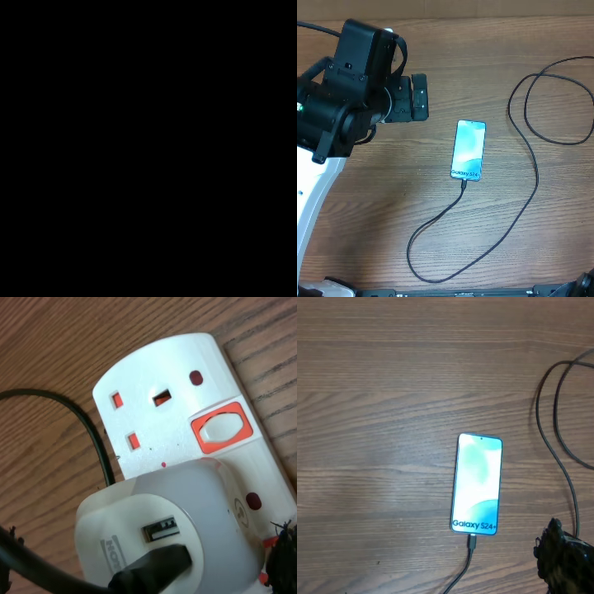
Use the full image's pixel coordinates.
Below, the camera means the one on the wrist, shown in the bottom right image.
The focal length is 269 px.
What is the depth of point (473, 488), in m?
0.432
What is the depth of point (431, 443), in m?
0.440
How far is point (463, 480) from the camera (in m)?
0.433
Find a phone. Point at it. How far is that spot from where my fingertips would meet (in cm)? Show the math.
Where the fingertips would meet: pixel (415, 540), depth ≈ 9.5 cm
Phone: pixel (478, 482), depth ≈ 43.5 cm
Ahead = object depth − fingertip depth = 43.5 − 9.5 = 34.0 cm
Right of the fingertips ≈ 9.8 cm
Down from the fingertips ≈ 2.6 cm
Distance = √(ahead² + right² + down²) = √(34.0² + 9.8² + 2.6²) = 35.5 cm
